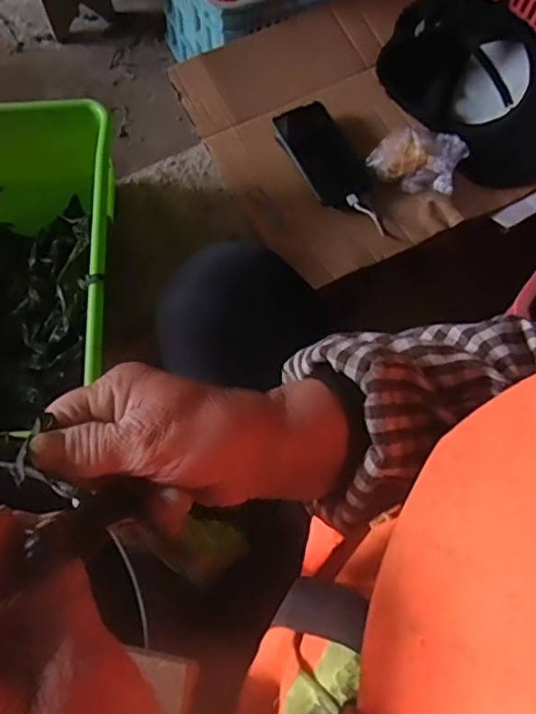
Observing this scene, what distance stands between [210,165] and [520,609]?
72.1 centimetres

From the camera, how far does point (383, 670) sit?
0.826ft

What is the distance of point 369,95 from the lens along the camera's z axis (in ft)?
2.79

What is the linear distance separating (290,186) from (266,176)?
40mm

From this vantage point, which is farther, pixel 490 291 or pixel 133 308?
pixel 490 291

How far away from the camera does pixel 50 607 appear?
21.0 cm

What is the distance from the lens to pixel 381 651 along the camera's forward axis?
0.26m

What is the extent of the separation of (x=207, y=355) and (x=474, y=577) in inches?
11.55

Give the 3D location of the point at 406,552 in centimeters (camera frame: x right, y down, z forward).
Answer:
(5.7, 8.0, 26.1)

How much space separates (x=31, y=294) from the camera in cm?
66.2

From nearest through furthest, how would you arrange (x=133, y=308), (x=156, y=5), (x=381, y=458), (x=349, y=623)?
(x=381, y=458), (x=349, y=623), (x=133, y=308), (x=156, y=5)

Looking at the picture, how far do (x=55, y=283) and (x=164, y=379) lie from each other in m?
0.44

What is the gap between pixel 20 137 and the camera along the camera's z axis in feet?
2.38

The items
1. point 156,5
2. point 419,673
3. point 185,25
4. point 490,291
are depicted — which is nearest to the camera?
point 419,673

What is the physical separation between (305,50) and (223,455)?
32.59 inches

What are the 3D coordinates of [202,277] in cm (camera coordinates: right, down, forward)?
(-5.2, -6.3, 46.5)

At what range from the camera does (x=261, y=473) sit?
0.28 meters

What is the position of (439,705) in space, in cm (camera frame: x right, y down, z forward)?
(6.1, 12.3, 23.1)

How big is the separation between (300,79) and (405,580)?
2.763ft

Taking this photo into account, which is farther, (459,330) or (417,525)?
(459,330)

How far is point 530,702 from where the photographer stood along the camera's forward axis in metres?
0.20

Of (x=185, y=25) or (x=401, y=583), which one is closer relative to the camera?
(x=401, y=583)

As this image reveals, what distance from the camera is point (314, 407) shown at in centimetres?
28.0
